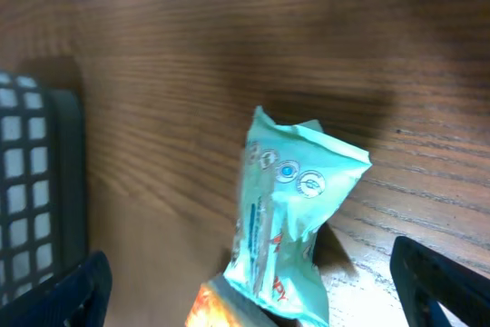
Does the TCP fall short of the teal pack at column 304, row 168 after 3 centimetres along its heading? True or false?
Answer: True.
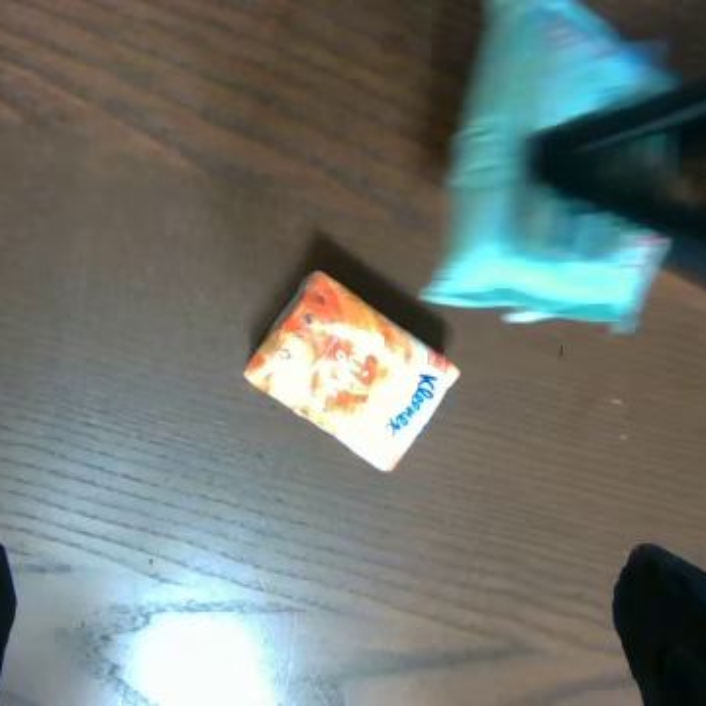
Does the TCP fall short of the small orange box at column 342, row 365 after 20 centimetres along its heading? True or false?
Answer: False.
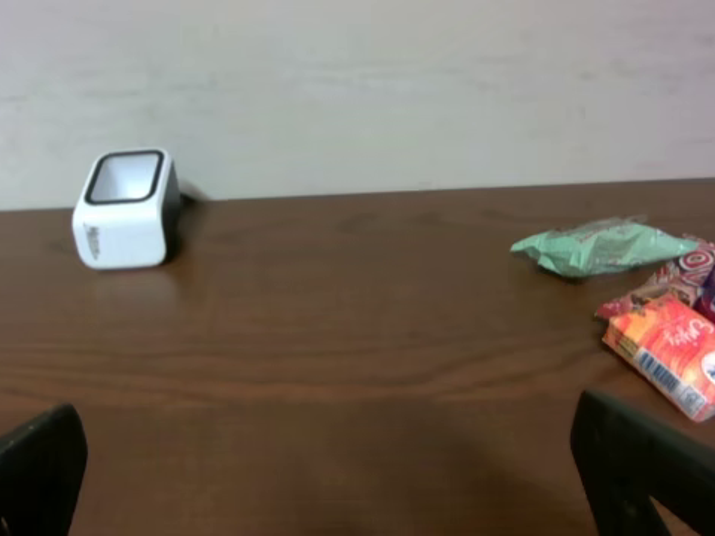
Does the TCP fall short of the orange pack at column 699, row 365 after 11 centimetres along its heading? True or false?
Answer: True.
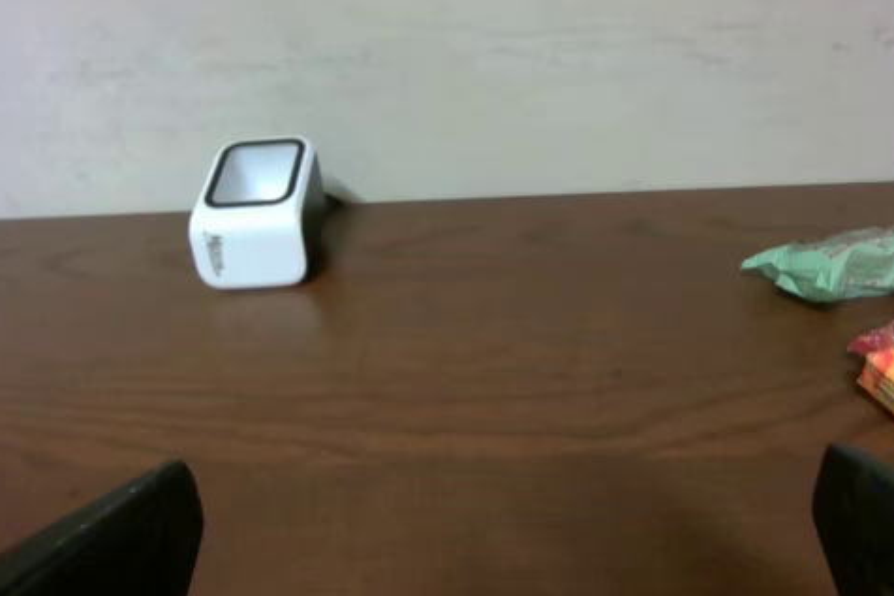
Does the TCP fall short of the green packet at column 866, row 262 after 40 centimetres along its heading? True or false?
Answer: False.
